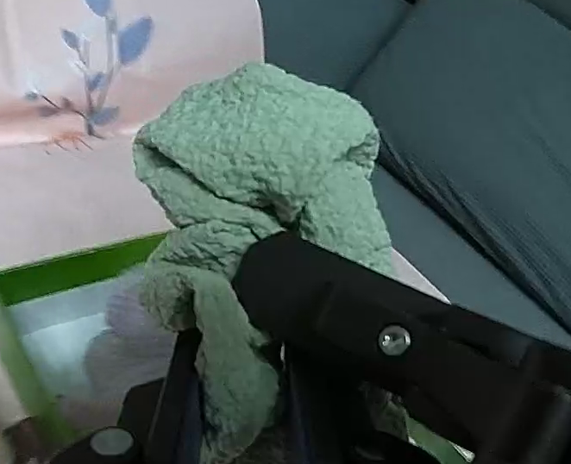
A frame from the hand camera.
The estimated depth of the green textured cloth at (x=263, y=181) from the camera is 10.9 centimeters.
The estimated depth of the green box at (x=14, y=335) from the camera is 25.7 centimeters.
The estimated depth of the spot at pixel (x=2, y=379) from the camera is 29.9 centimeters.
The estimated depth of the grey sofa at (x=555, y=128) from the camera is 63.8 centimeters.
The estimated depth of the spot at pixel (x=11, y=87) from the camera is 47.4 centimeters.
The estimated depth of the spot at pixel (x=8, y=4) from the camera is 45.6 centimeters.
